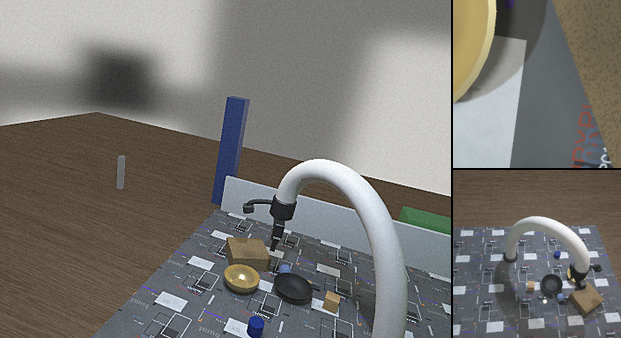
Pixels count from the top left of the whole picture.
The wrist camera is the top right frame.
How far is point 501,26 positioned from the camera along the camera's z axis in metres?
0.215

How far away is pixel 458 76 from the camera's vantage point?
0.196m

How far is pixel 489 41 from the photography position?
0.579 feet

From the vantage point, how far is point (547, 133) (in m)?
0.230

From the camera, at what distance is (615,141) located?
0.175 metres
